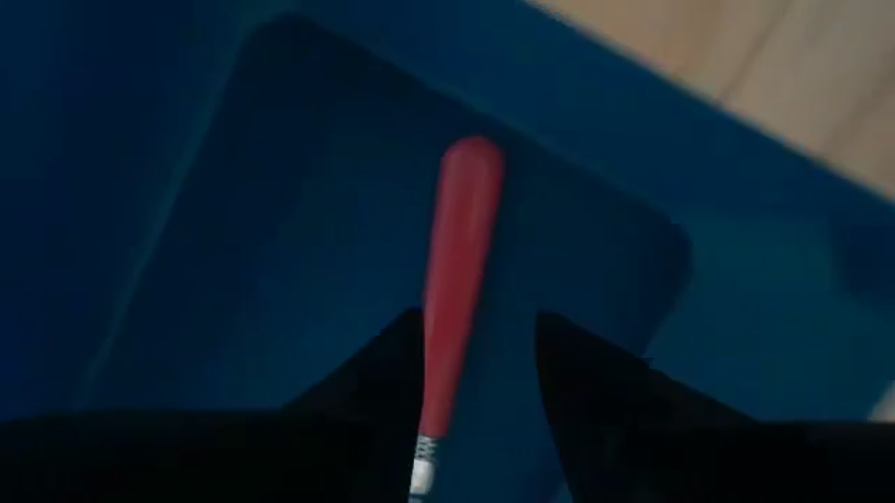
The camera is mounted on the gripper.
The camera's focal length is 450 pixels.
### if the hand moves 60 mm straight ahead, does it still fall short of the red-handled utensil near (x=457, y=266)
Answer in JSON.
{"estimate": false}

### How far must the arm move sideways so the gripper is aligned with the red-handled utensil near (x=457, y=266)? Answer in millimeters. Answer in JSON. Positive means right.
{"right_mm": -8}

